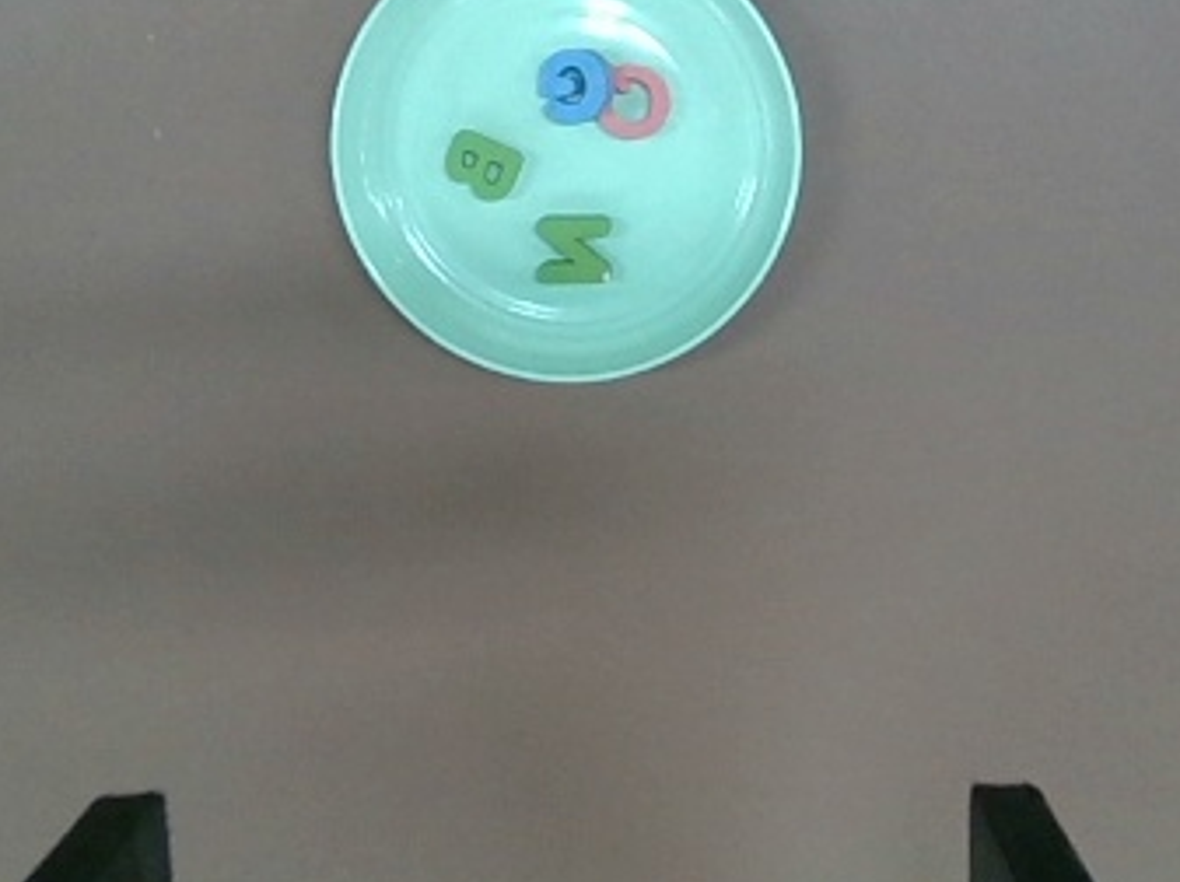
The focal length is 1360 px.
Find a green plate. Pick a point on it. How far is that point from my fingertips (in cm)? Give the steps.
Where the fingertips would meet: at (569, 813), depth: about 16.4 cm
Green plate: at (453, 40), depth: about 58.2 cm
Forward = object depth - fingertip depth = 58.2 - 16.4 = 41.8 cm
Right of the fingertips: about -7.7 cm
Down from the fingertips: about -18.0 cm
Total distance = sqrt(forward^2 + right^2 + down^2) = sqrt(41.8^2 + (-7.7)^2 + (-18.0)^2) = 46.2 cm
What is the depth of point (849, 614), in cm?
63.6
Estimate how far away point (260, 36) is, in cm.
58.8
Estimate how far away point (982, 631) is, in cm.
63.5
